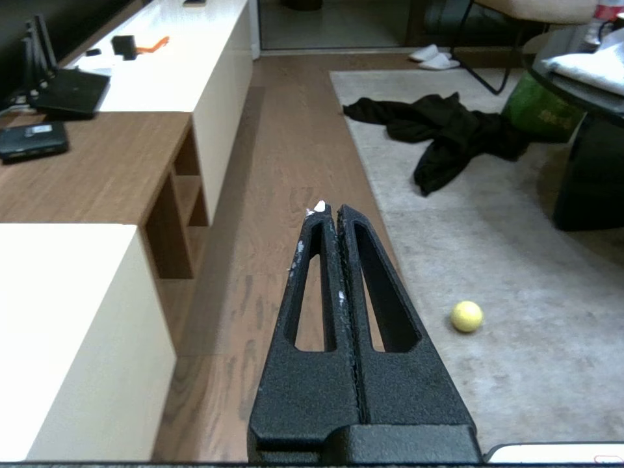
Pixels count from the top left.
What's the z-distance of the surface at (569, 182) from the camera?
=> 111.4 cm
For the surface at (97, 166) and the surface at (327, 182), which is farther from the camera?
=> the surface at (327, 182)
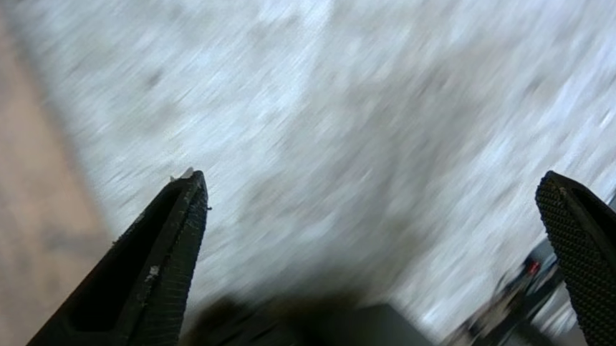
What's the z-distance of the surface at (312, 184) from the camera?
=> 43.3 cm
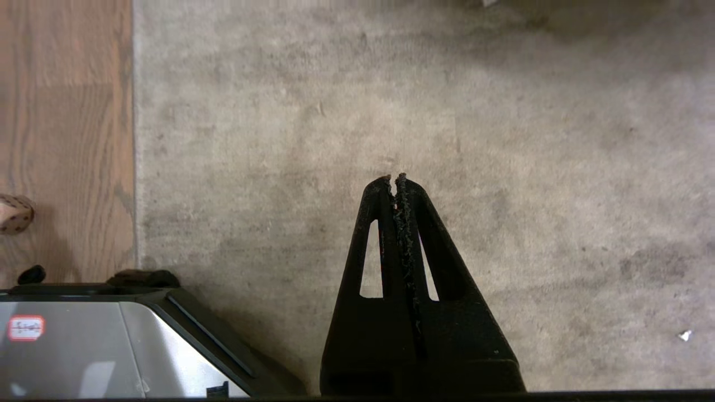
What's the z-distance of the surface at (533, 244) from the camera?
=> 58.2 cm
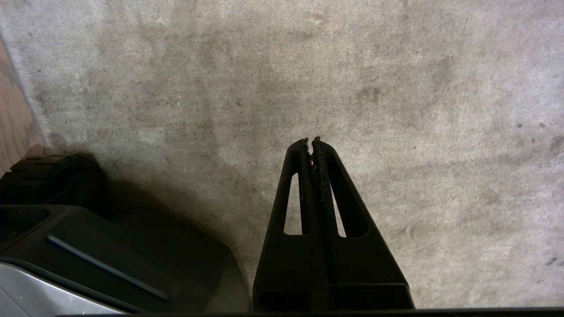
What's the z-distance of the surface at (283, 57) from the camera?
=> 39.0 cm
